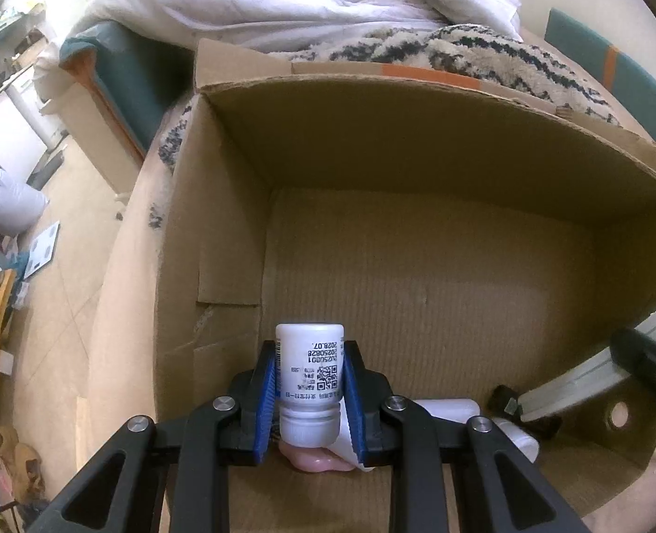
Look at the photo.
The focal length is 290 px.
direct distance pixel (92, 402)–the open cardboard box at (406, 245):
11.7 inches.
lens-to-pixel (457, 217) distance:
7.0 inches.
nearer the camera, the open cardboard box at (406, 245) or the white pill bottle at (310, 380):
The white pill bottle.
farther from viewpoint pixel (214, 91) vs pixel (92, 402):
Pixel (92, 402).
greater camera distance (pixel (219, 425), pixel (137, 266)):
Pixel (137, 266).
